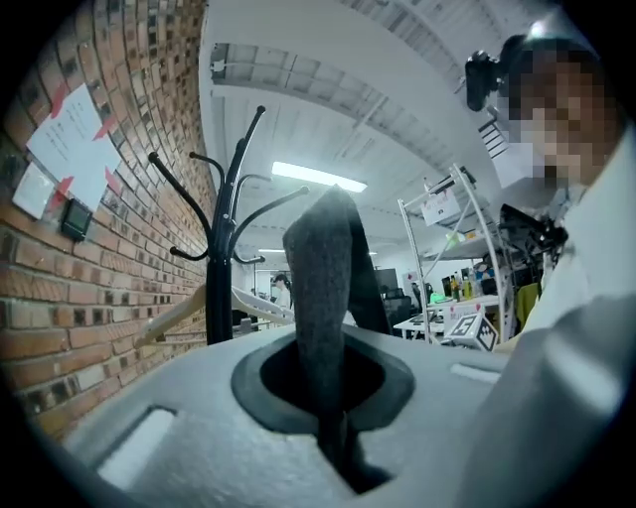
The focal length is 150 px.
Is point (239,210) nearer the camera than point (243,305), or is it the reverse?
When point (239,210) and point (243,305) are compared by distance to the camera, the closer is point (243,305).
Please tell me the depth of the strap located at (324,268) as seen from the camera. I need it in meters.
The strap located at (324,268) appears at a camera distance of 0.08 metres.
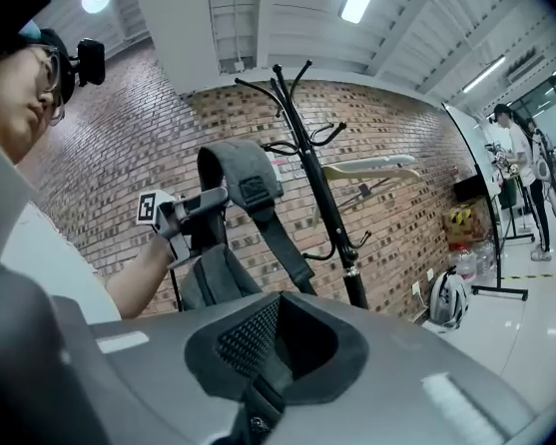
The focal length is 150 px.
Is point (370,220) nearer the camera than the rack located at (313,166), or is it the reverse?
When point (370,220) and the rack located at (313,166) are compared by distance to the camera, the closer is the rack located at (313,166).
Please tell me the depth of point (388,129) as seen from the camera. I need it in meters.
Point (388,129) appears at a camera distance of 1.10 metres.
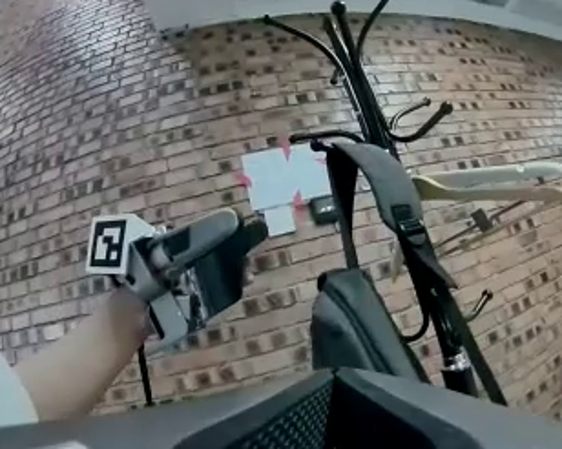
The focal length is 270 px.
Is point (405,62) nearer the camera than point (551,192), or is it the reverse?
When point (405,62) and point (551,192) are compared by distance to the camera, the closer is point (551,192).
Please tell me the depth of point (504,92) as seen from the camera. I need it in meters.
Point (504,92) appears at a camera distance of 1.06 metres.
